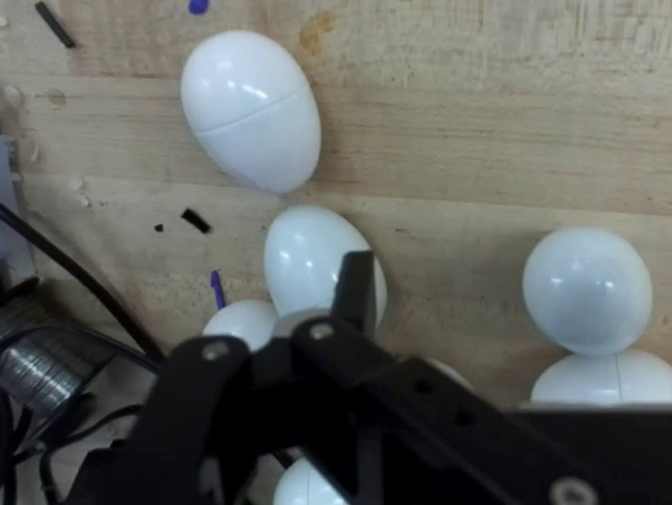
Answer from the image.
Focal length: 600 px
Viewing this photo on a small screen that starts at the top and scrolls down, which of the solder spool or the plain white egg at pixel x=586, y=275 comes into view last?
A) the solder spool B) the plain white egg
A
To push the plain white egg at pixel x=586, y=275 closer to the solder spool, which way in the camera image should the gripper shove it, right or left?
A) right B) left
B
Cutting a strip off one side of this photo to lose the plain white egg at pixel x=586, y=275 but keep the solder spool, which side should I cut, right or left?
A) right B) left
A
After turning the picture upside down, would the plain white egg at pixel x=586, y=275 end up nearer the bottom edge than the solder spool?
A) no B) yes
B
